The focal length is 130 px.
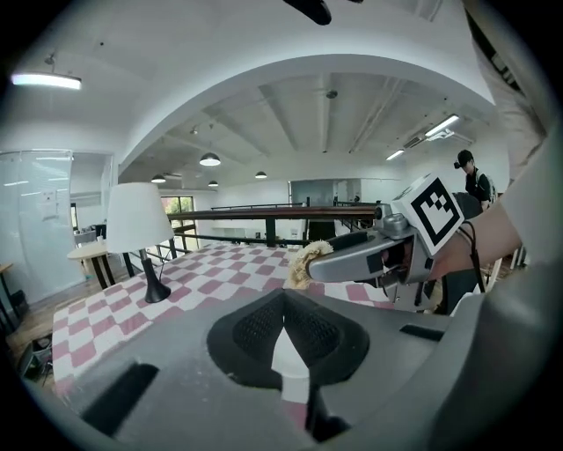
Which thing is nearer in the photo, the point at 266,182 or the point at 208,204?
the point at 266,182

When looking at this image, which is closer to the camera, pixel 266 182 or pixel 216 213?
pixel 216 213

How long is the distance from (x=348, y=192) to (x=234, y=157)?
611.7 centimetres

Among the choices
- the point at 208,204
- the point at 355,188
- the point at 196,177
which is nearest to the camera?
the point at 196,177

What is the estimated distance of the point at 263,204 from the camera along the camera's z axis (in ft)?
24.173

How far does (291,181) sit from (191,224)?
641.1 centimetres

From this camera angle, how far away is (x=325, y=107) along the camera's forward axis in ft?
9.025

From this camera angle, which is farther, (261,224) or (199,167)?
(261,224)

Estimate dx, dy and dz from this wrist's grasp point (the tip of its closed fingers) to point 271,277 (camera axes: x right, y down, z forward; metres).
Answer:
(-0.047, 0.154, 0.380)

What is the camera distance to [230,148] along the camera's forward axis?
16.572 ft

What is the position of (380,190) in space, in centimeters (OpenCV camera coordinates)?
(508.3, -168.5, 581.1)

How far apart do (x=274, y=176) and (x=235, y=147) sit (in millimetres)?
2510

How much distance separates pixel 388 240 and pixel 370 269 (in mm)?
36

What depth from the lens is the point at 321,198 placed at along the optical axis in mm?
6979

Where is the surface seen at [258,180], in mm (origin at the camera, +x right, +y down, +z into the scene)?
(-1291, -2393, 7067)

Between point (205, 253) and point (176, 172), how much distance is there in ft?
19.663

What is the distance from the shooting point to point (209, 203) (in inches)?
313.68

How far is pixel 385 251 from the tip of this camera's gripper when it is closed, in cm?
10.2

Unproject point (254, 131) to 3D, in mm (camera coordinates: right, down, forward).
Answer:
(-979, -3343, 4226)

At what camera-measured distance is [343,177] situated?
242.67 inches

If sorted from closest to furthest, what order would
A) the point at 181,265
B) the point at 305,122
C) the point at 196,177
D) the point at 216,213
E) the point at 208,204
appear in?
the point at 181,265 → the point at 216,213 → the point at 305,122 → the point at 196,177 → the point at 208,204

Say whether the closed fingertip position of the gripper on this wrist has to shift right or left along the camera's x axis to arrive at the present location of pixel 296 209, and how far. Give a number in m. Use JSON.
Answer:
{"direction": "right", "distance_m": 0.091}

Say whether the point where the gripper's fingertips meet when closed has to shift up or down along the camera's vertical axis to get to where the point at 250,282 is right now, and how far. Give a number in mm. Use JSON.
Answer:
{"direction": "down", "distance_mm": 162}

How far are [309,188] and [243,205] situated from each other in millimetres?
3929

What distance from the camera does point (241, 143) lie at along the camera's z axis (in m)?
4.752

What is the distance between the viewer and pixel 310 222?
7.142 metres

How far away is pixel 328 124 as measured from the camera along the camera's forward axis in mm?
3828
